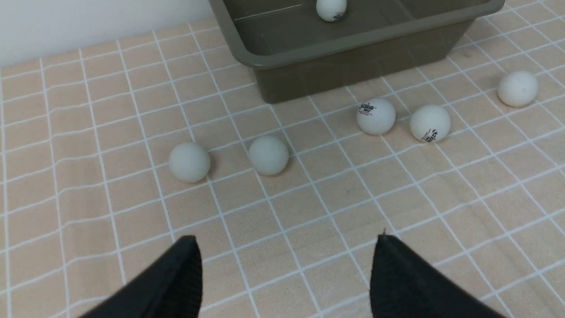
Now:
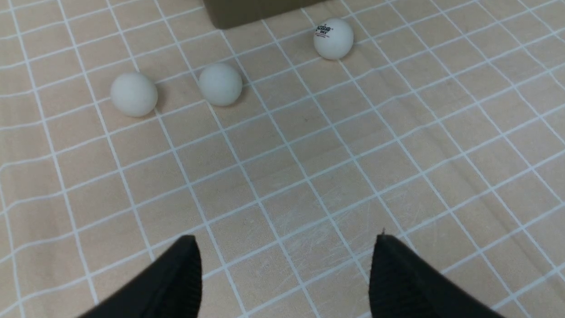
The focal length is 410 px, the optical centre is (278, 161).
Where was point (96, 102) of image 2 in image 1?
[154, 167]
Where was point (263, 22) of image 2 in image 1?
[309, 97]
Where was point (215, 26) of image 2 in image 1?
[265, 101]
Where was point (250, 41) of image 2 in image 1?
[297, 115]
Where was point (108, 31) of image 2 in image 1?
[169, 102]
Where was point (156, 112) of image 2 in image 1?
[208, 178]
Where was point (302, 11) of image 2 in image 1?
[346, 88]
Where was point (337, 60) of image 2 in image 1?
[379, 135]
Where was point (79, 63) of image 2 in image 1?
[141, 131]
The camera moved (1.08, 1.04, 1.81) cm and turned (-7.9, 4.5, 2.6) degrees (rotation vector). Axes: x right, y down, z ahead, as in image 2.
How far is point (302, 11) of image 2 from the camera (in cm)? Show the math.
Match in image 1: (346, 88)
Lens distortion: small
Without the rotation = (346, 88) rotated by (7.9, -4.5, -2.6) degrees = (310, 26)
Disparity in y = 26 - 11 = 15 px
Pixels from centre = 26 - 161 = -135 px
Depth = (focal length * move down - pixels from centre * move ahead) / disparity = (410 * 1.04 - (-135) * 1.81) / 15 = (426.4 - (-244.35)) / 15 = 670.75 / 15 = 44.7 cm
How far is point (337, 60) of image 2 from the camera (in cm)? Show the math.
Match in image 1: (379, 135)
Lens distortion: small
Without the rotation = (379, 135) rotated by (7.9, -4.5, -2.6) degrees = (344, 74)
Disparity in y = 74 - 60 = 14 px
Pixels from centre = 74 - 161 = -87 px
Depth = (focal length * move down - pixels from centre * move ahead) / disparity = (410 * 1.04 - (-87) * 1.81) / 14 = (426.4 - (-157.47)) / 14 = 583.87 / 14 = 41.7 cm
